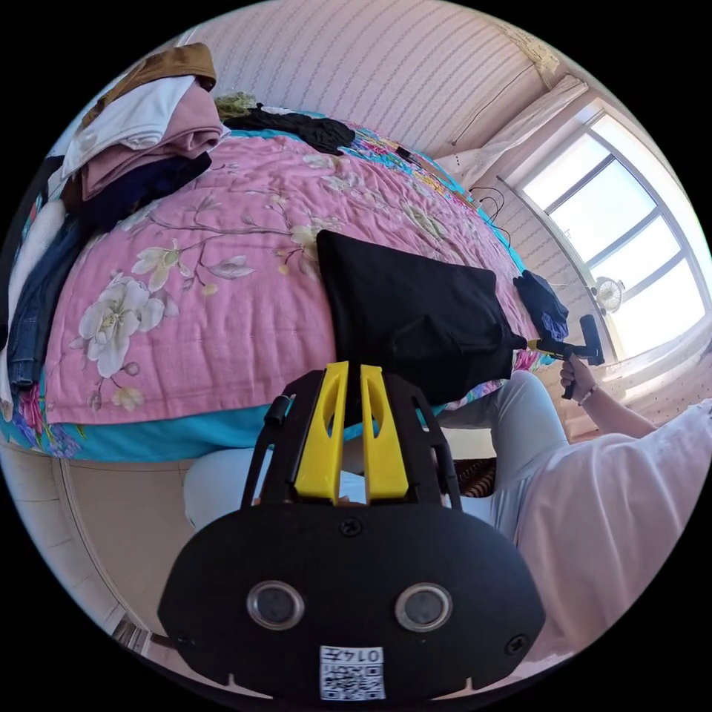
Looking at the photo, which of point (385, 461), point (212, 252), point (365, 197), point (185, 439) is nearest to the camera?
point (385, 461)

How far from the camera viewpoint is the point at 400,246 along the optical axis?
37.3cm

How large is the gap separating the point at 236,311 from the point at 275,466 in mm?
188

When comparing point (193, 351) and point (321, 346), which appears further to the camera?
point (321, 346)

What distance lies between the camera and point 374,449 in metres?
0.07

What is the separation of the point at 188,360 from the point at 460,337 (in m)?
0.38

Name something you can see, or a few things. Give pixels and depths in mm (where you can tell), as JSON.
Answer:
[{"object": "black short-sleeved cotton shirt", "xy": [416, 319], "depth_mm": 295}, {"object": "dark crumpled garment", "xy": [544, 302]}, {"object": "pink floral quilt", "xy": [185, 297], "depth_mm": 170}]

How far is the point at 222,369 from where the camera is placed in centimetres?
17.9

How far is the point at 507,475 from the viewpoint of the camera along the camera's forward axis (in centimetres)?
29.4

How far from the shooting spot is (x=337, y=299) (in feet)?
0.81

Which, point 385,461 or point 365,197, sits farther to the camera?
point 365,197

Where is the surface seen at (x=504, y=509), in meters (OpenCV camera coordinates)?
(0.212, 0.217, 0.213)

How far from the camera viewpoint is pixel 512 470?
0.29 m

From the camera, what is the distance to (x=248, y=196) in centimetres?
24.8

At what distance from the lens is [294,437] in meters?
0.07

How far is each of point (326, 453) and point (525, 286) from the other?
35.16 inches

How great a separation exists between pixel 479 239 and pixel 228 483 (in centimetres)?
99.6

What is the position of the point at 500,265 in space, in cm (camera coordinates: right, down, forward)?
(57.2, -38.9, 68.2)
